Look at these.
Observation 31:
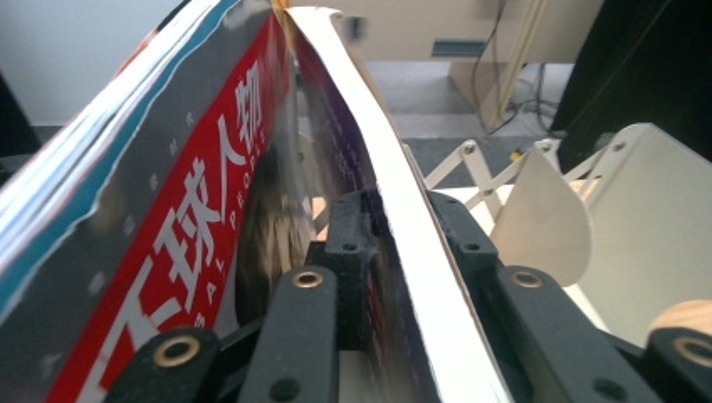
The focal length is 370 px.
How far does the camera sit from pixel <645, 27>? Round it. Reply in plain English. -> Relative to the camera, pixel <645, 27> sits at a depth of 1.1 m.
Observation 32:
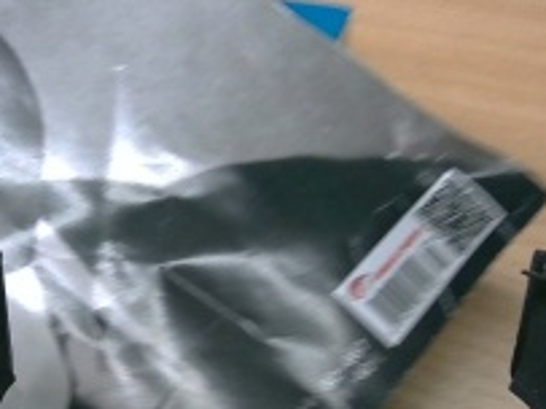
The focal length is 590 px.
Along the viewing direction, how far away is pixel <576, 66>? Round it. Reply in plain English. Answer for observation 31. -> Pixel <576, 66> has a depth from the camera of 1.3 m.
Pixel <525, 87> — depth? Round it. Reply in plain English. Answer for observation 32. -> The camera's distance to pixel <525, 87> comes out to 0.2 m.
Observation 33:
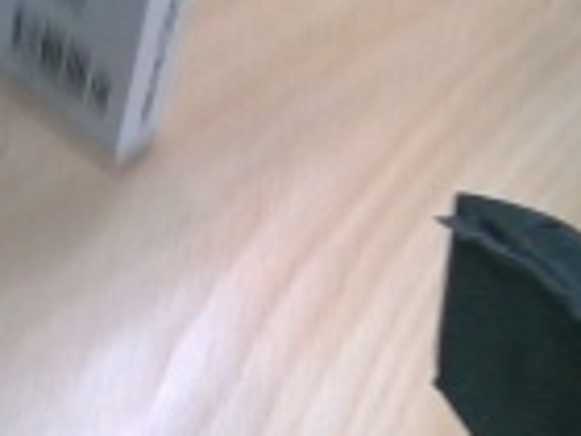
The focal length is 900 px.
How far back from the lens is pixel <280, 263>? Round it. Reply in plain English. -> Along the camera's viewing axis, pixel <280, 263> is 0.2 m out.
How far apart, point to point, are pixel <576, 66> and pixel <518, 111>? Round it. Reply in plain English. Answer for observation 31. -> A straight line from pixel <576, 66> to pixel <518, 111> would be 0.6 m long.
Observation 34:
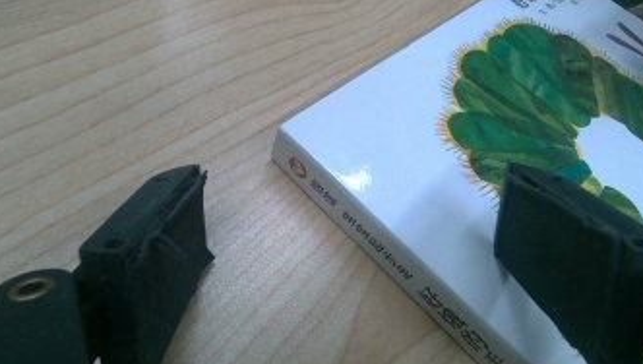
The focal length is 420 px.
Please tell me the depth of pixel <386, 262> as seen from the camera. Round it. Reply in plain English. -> The estimated depth of pixel <386, 262> from the camera is 0.1 m.
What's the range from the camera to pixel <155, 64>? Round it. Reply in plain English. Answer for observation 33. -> The range from the camera to pixel <155, 64> is 0.2 m.
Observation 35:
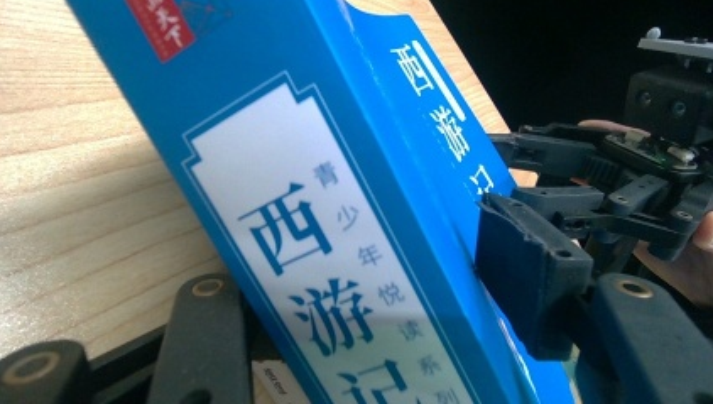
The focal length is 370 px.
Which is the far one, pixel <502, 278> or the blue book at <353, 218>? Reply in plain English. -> Ranking pixel <502, 278> and the blue book at <353, 218> by depth, the farther comes out as pixel <502, 278>.
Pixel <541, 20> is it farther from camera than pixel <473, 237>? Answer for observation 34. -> Yes
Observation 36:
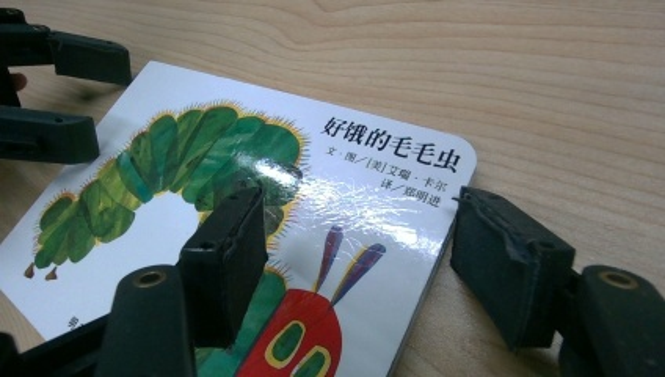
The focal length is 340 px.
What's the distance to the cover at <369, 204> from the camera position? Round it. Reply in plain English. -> In this image, the depth of the cover at <369, 204> is roughly 0.1 m.
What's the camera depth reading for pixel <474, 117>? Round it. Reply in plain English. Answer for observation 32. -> The image puts pixel <474, 117> at a depth of 0.2 m.
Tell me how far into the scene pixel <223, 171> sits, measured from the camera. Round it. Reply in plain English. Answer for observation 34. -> The z-distance from the camera to pixel <223, 171> is 0.1 m.
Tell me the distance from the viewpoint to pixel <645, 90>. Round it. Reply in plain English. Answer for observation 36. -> Seen from the camera, pixel <645, 90> lies at a depth of 0.1 m.
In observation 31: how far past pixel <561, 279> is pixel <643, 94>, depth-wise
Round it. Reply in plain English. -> Compared with pixel <561, 279>, pixel <643, 94> is farther from the lens by 1.0 m.
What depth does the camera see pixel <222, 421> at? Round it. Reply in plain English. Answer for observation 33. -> The distance between the lens and pixel <222, 421> is 0.2 m.
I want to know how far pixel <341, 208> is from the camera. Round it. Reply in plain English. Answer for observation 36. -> Pixel <341, 208> appears at a camera distance of 0.1 m.
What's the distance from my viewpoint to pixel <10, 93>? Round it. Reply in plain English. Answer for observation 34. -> The distance from the camera to pixel <10, 93> is 0.1 m.
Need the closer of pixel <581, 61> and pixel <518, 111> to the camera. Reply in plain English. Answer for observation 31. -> Of pixel <581, 61> and pixel <518, 111>, the camera is closer to pixel <581, 61>.
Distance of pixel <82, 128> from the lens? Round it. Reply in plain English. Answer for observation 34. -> The camera is separated from pixel <82, 128> by 0.1 m.
